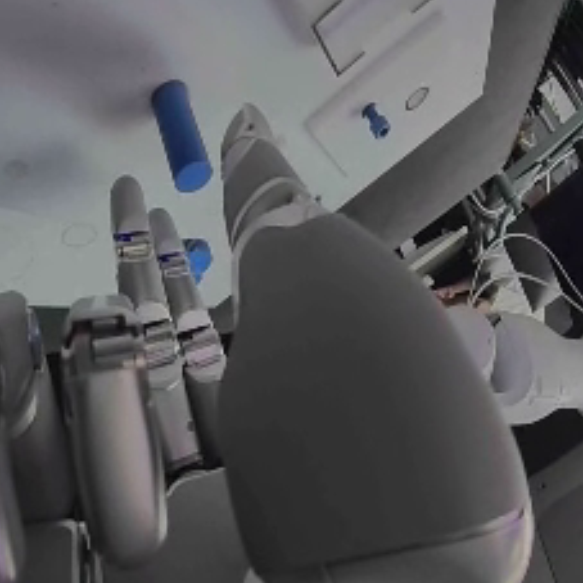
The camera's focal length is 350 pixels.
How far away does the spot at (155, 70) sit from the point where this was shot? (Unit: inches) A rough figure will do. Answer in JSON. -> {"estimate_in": 5}
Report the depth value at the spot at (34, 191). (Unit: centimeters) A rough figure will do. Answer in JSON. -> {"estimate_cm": 14}
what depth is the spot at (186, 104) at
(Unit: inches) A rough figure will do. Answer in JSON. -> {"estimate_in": 5}
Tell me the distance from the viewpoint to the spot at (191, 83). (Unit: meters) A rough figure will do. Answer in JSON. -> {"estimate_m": 0.15}
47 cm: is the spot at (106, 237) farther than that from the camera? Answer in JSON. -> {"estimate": false}
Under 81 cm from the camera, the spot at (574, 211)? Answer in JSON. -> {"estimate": false}
